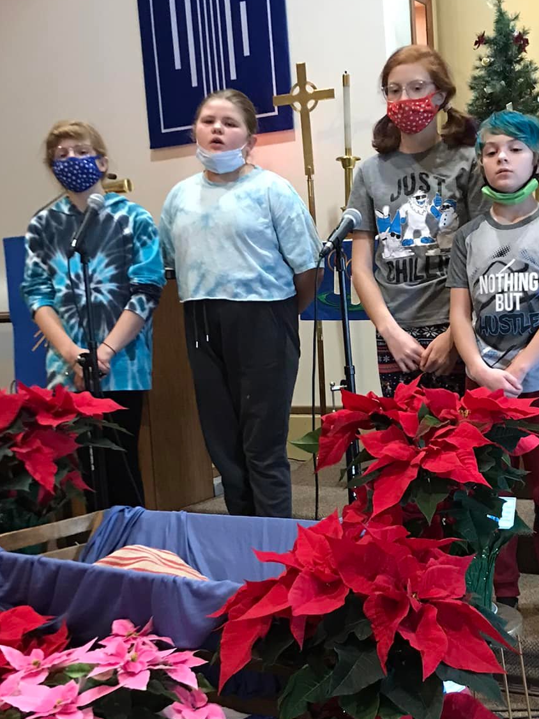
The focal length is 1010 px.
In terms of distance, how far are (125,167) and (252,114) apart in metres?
2.56

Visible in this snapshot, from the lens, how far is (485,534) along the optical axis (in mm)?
1452

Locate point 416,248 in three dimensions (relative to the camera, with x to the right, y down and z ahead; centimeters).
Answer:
(34, -25, 233)

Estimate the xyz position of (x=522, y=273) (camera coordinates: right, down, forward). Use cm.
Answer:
(53, -18, 212)

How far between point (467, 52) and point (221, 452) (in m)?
3.52

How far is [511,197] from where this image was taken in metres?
2.11

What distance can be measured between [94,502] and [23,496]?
670 mm

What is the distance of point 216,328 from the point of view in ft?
8.57

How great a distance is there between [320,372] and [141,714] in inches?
109

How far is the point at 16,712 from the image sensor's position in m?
1.39

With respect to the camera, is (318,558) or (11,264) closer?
(318,558)

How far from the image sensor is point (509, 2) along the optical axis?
5.27m

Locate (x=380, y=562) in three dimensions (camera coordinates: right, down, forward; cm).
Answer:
(13, 24, 120)

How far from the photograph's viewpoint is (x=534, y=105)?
4561 mm

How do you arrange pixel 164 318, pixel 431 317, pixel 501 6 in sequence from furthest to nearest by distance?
pixel 501 6
pixel 164 318
pixel 431 317

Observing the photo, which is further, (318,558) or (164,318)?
(164,318)

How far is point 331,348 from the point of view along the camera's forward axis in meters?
4.68

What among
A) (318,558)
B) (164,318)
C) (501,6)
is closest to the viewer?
(318,558)

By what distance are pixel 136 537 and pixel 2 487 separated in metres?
0.27

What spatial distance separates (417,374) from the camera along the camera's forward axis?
232 cm

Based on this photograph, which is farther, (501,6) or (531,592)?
(501,6)

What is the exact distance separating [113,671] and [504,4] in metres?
4.73

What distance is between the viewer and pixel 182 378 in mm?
3583
